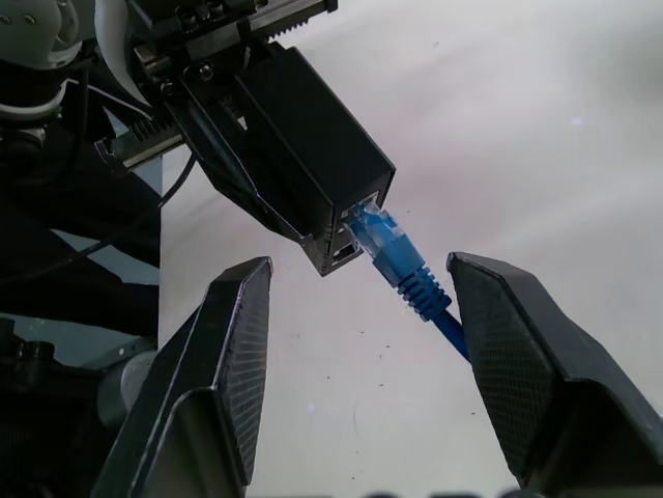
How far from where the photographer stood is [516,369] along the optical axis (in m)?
0.069

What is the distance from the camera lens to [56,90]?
0.230 meters

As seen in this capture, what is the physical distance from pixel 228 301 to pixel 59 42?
0.191 m

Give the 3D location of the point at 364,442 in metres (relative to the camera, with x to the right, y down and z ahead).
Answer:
(0.017, 0.087, 0.184)

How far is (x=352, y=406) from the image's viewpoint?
19.4cm

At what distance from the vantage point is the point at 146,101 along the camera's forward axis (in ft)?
0.456

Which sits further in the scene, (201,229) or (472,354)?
(201,229)

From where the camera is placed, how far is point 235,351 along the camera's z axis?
6.8cm

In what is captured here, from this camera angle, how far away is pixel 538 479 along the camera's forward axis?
69 millimetres

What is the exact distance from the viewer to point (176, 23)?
0.117 metres

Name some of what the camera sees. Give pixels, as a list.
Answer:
- blue Ethernet cable [401, 263]

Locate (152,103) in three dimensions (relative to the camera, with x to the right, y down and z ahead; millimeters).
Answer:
(-59, -50, 138)

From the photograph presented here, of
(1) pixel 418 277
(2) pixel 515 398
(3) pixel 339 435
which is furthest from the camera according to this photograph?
(3) pixel 339 435

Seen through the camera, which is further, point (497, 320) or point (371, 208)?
point (371, 208)

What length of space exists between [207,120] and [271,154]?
0.028 m

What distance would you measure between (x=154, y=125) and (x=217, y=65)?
0.110ft

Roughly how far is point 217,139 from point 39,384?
45.6 centimetres

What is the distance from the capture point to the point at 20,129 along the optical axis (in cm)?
24.3
